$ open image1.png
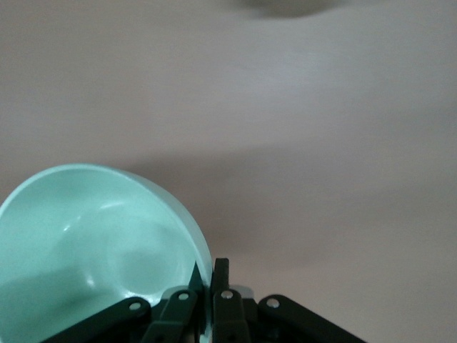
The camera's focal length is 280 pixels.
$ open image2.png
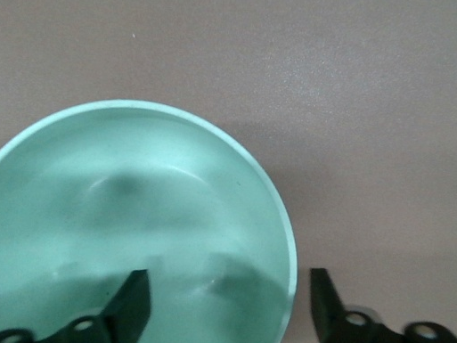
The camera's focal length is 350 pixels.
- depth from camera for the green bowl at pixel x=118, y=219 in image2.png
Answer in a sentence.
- As far as I can tell, the green bowl at pixel x=118, y=219 in image2.png is 180 millimetres from the camera.
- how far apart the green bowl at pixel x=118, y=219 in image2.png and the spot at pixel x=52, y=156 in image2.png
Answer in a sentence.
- As the crow flies, the green bowl at pixel x=118, y=219 in image2.png to the spot at pixel x=52, y=156 in image2.png is 45 millimetres.
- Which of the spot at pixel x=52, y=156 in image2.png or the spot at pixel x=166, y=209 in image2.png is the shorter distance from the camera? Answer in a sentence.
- Checking the spot at pixel x=52, y=156 in image2.png against the spot at pixel x=166, y=209 in image2.png, the one with less depth is the spot at pixel x=52, y=156 in image2.png.
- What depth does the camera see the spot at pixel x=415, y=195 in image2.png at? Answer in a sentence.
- Seen from the camera, the spot at pixel x=415, y=195 in image2.png lies at a depth of 174 millimetres.
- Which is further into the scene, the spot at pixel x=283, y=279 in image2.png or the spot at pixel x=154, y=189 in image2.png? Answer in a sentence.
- Seen from the camera, of the spot at pixel x=283, y=279 in image2.png and the spot at pixel x=154, y=189 in image2.png the further one is the spot at pixel x=154, y=189 in image2.png.
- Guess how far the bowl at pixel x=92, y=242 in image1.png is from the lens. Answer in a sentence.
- The distance between the lens and the bowl at pixel x=92, y=242 in image1.png is 190 millimetres.
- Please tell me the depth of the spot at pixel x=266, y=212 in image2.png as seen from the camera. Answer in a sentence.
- Seen from the camera, the spot at pixel x=266, y=212 in image2.png lies at a depth of 157 millimetres.
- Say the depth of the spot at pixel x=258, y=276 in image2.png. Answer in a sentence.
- The estimated depth of the spot at pixel x=258, y=276 in image2.png from the camera is 169 millimetres.
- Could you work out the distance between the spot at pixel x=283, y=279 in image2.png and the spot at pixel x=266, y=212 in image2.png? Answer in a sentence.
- The spot at pixel x=283, y=279 in image2.png and the spot at pixel x=266, y=212 in image2.png sit about 30 millimetres from each other.
